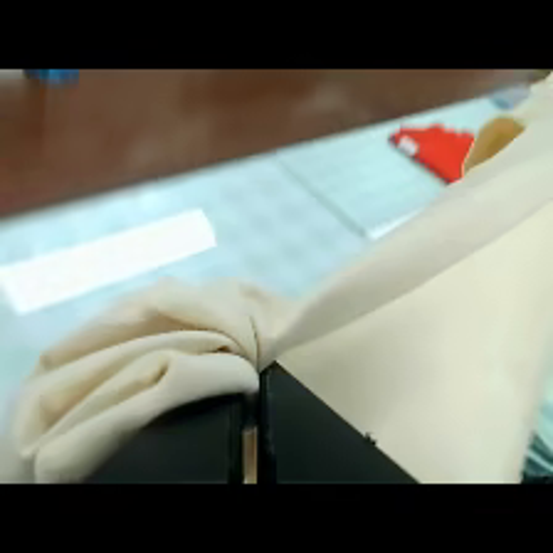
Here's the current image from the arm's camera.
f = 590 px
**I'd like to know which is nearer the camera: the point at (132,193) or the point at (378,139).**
The point at (132,193).

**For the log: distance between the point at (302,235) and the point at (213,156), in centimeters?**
22.2 centimeters.

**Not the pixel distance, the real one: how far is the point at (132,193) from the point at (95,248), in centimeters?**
13.8 centimeters.

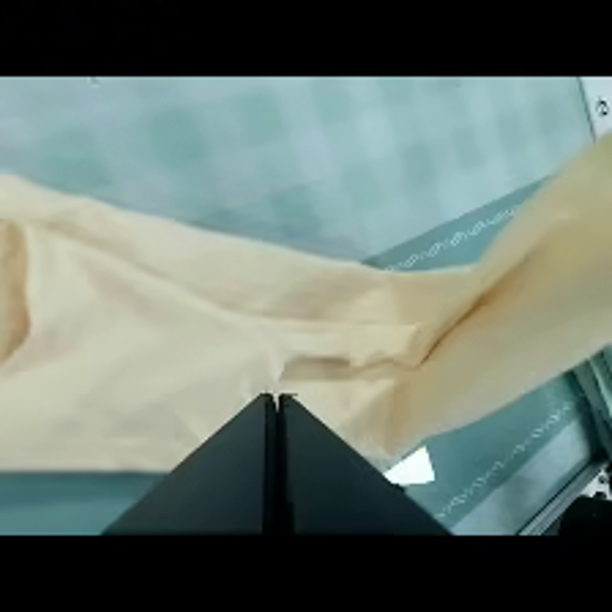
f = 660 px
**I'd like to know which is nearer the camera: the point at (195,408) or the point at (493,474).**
The point at (195,408).

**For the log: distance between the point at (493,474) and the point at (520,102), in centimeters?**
38.2 centimeters.

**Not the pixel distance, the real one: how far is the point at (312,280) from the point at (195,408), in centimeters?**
14.0 centimeters.

